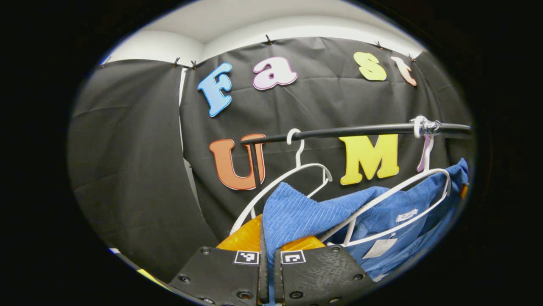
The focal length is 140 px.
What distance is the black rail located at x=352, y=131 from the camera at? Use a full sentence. The range from the camera to the black rail located at x=352, y=131 is 0.177 m.
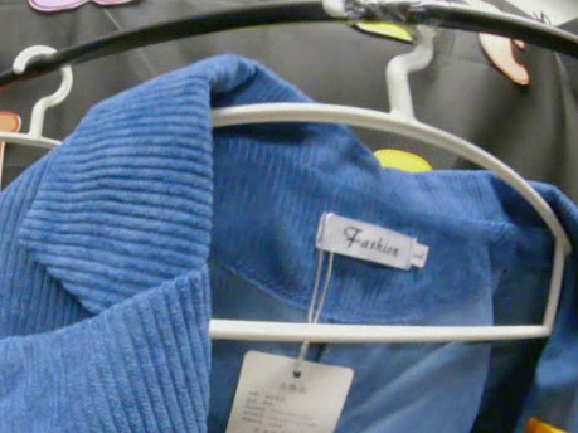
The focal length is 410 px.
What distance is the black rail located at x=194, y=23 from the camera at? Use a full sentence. The range from the camera to the black rail located at x=194, y=23 is 0.197 m.
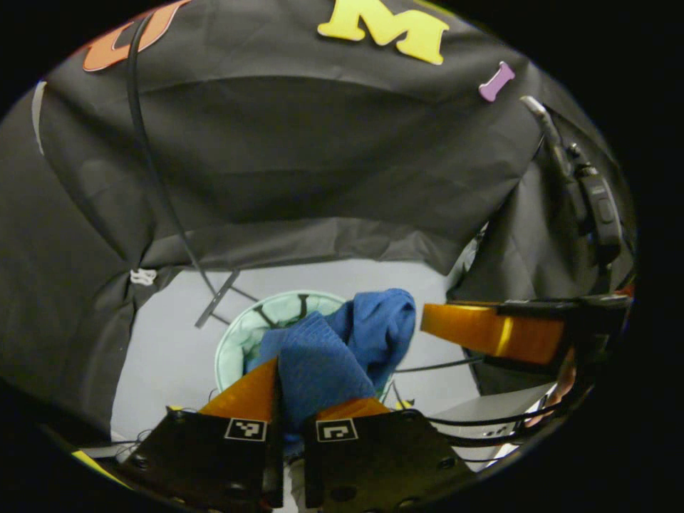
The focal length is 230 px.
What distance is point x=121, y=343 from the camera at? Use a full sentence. The range from the camera to point x=121, y=343 is 0.529 m.
